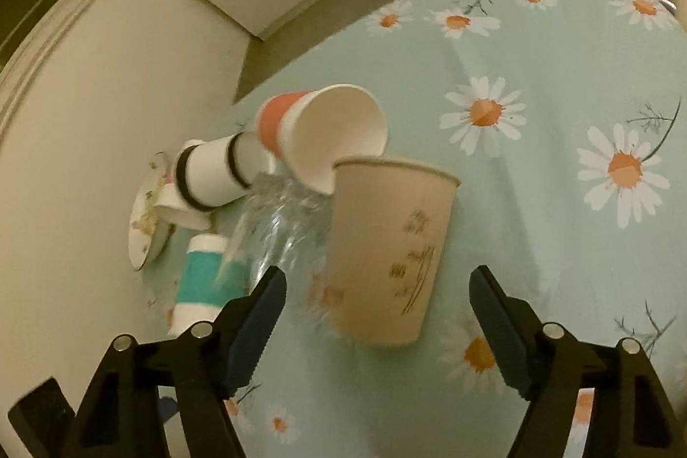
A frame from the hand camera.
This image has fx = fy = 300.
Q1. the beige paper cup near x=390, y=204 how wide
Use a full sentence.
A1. The width of the beige paper cup near x=390, y=204 is 5 cm.

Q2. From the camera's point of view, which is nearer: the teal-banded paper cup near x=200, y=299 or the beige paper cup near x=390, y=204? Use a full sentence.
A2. Measured from the camera, the closer of the teal-banded paper cup near x=200, y=299 and the beige paper cup near x=390, y=204 is the beige paper cup.

